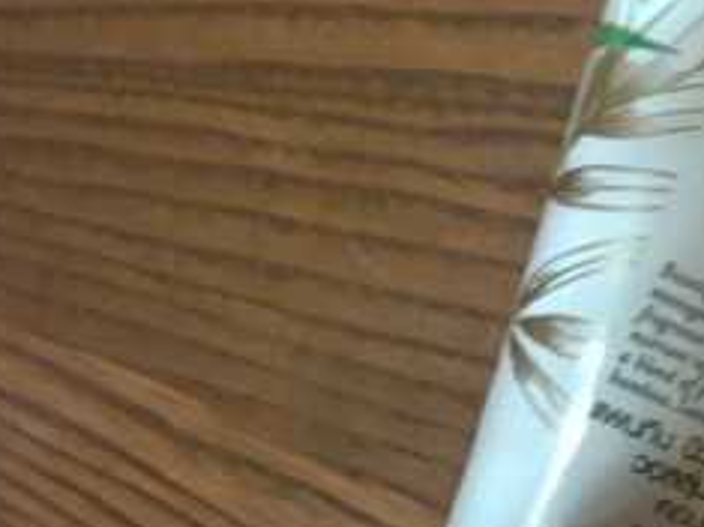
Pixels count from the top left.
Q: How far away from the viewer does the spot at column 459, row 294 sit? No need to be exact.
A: approx. 152 millimeters
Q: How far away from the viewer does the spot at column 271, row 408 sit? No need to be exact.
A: approx. 175 millimeters
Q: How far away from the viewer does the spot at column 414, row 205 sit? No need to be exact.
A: approx. 155 millimeters
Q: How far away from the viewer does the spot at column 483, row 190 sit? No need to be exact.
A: approx. 148 millimeters
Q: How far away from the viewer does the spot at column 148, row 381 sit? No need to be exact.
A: approx. 191 millimeters
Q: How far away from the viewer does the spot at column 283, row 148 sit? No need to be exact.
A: approx. 168 millimeters
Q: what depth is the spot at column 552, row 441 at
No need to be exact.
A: approx. 97 millimeters
